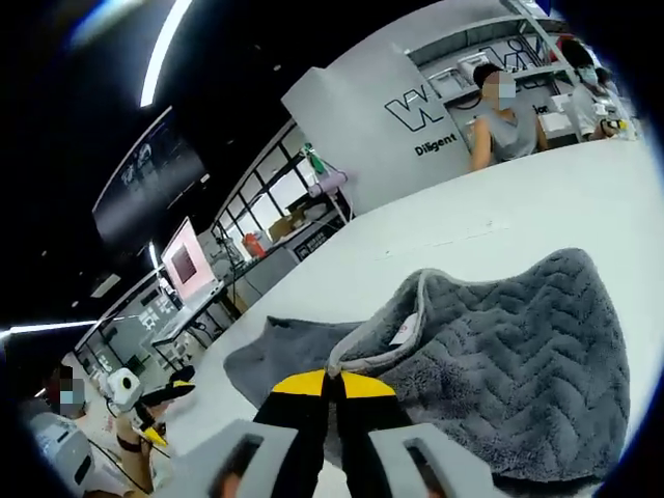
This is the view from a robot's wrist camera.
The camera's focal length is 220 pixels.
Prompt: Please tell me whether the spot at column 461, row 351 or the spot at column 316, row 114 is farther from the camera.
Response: the spot at column 316, row 114

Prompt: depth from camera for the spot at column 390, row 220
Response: 52 cm

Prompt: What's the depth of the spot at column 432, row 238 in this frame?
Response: 29 cm

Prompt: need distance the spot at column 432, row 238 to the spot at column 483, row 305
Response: 19 cm

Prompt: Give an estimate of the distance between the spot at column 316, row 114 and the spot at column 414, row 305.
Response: 272 cm

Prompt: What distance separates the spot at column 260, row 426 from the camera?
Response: 6 cm

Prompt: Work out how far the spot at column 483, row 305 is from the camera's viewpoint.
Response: 12 cm

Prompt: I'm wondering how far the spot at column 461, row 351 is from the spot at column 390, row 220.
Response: 45 cm

